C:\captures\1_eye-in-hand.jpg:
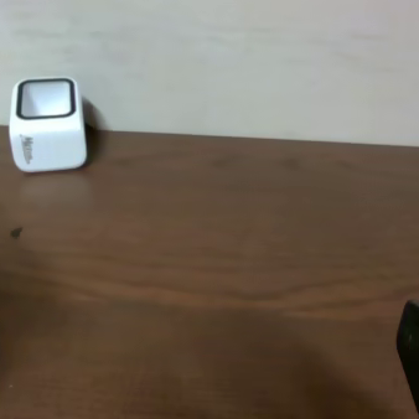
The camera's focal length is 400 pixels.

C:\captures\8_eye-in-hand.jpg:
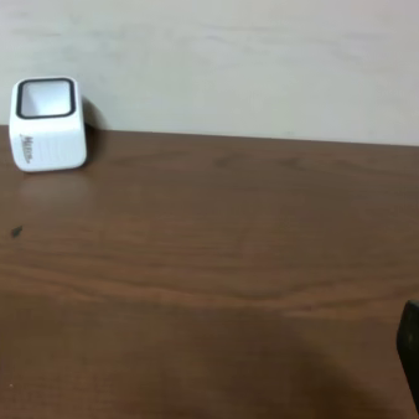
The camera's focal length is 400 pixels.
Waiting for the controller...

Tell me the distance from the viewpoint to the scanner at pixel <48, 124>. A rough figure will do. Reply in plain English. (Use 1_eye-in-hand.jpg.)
Measured from the camera, the scanner at pixel <48, 124> is 47 cm away.
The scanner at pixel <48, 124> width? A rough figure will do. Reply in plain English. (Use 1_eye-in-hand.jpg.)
A grasp on the scanner at pixel <48, 124> requires a jaw opening of about 9 cm.
